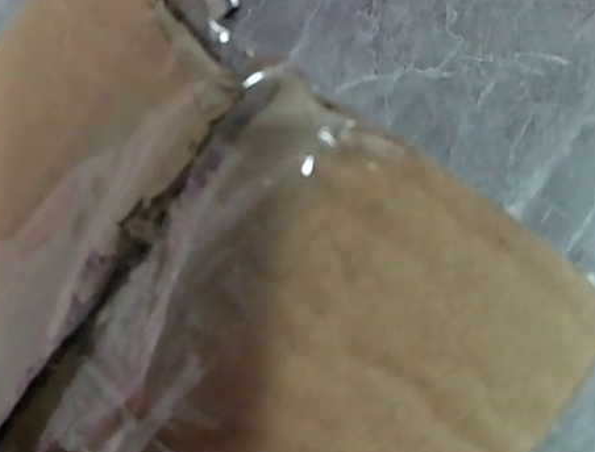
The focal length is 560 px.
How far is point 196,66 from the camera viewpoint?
0.09m

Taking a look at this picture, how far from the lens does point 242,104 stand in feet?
0.27

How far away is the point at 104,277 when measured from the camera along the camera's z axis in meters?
0.08

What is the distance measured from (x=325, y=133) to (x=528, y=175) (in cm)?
17.5

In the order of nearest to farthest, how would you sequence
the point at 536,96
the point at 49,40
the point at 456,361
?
1. the point at 456,361
2. the point at 49,40
3. the point at 536,96

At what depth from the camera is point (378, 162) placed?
0.07 m

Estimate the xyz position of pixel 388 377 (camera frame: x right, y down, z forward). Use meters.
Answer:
(0.012, 0.019, 0.068)

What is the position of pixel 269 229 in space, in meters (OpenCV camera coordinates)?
(-0.004, 0.000, 0.076)

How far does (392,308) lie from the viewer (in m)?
0.07

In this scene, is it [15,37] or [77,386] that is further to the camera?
[15,37]

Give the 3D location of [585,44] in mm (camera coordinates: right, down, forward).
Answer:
(138, -84, 223)

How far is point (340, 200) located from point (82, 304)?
44 mm

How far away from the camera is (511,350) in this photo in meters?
0.06

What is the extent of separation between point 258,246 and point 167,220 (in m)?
0.01

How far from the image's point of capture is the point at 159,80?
8.7cm

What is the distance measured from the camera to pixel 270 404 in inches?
2.83

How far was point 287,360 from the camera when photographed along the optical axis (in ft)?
0.24

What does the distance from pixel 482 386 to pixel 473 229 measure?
20 mm

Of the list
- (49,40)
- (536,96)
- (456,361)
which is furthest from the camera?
(536,96)

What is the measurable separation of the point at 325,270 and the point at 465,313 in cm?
1.9

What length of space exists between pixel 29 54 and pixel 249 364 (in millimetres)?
78

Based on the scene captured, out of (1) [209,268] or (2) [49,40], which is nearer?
(1) [209,268]

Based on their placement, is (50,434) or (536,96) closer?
(50,434)
